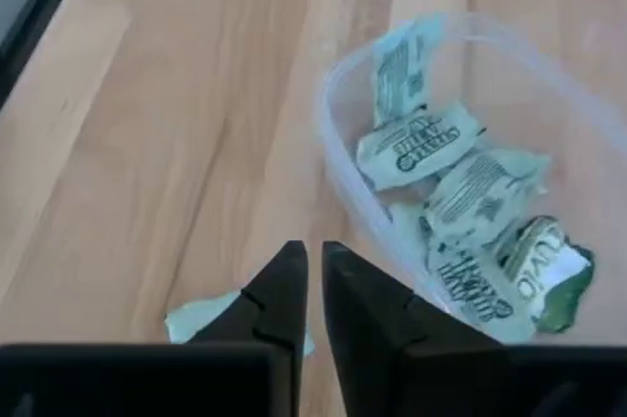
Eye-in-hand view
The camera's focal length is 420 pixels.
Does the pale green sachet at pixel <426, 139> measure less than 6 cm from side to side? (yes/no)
yes
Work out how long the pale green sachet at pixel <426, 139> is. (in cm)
about 6 cm
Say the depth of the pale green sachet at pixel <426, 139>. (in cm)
about 19 cm
